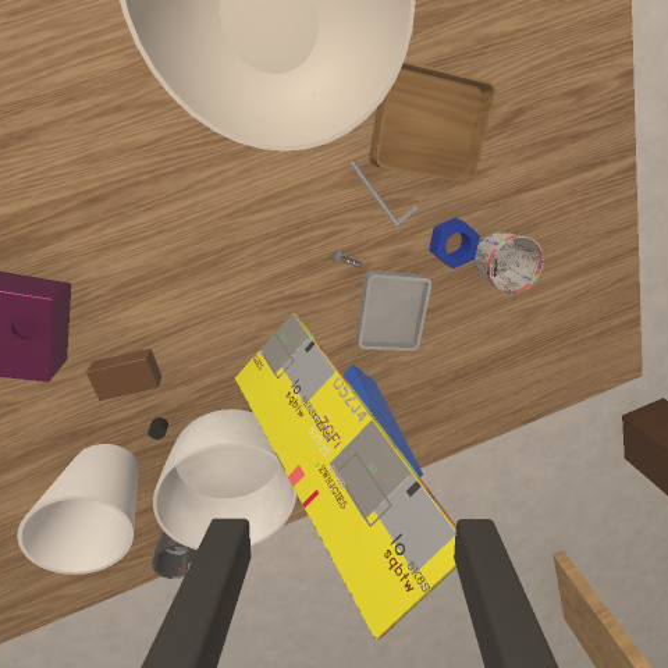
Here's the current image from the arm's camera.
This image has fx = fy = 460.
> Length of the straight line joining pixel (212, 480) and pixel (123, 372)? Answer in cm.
15
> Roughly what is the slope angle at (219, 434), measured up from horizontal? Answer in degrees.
85
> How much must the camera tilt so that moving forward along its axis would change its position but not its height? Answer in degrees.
65
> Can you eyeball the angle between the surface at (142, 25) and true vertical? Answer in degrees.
14
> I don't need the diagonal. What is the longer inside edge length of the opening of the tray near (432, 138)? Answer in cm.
9
